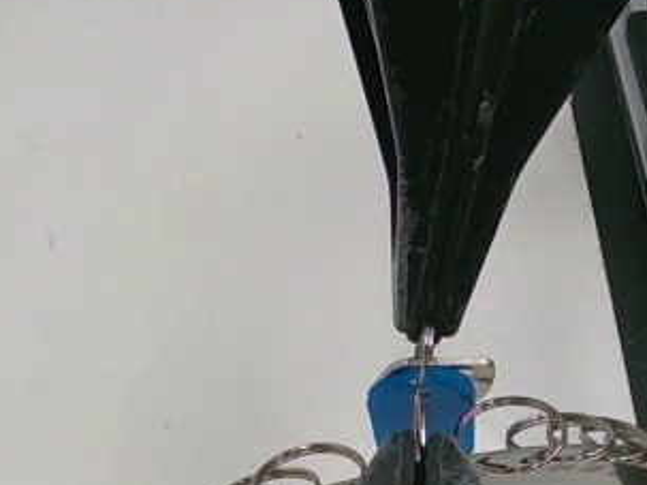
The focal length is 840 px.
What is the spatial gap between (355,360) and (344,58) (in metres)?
0.24

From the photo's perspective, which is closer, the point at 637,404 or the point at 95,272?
the point at 637,404

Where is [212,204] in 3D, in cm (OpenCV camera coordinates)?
(-7.0, -2.3, 56.0)

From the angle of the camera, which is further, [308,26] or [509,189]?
[308,26]

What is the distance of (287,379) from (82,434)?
4.72 inches

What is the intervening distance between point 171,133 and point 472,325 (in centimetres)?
25.4

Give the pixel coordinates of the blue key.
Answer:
(391,402)

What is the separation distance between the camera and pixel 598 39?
11.8 cm

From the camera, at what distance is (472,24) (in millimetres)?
118

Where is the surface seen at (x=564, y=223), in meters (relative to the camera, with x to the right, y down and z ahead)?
(0.148, -0.012, 0.508)

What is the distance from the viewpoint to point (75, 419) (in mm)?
490

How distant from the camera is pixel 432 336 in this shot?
0.16 metres

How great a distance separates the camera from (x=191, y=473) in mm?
459

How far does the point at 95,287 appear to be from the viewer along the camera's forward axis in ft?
1.77

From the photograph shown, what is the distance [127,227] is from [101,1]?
218mm

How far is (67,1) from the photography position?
69.7cm

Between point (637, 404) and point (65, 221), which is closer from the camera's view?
point (637, 404)

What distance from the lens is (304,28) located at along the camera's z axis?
636 mm
